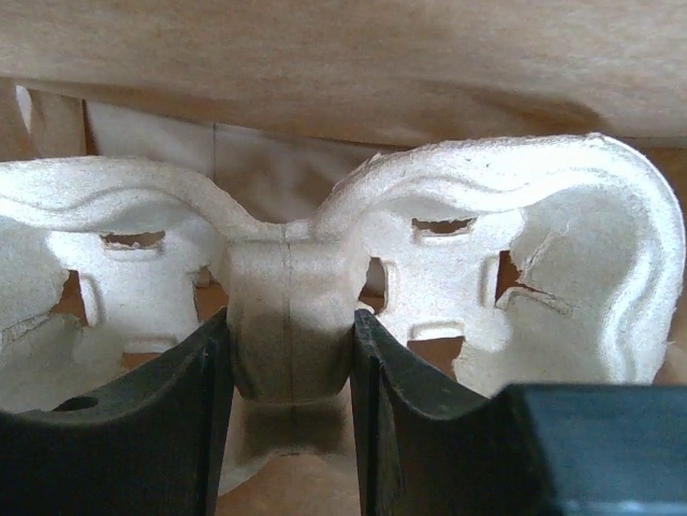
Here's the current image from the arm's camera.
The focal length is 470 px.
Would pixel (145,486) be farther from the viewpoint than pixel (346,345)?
No
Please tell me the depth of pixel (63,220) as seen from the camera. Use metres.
0.111 meters
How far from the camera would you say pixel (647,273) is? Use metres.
0.126 meters
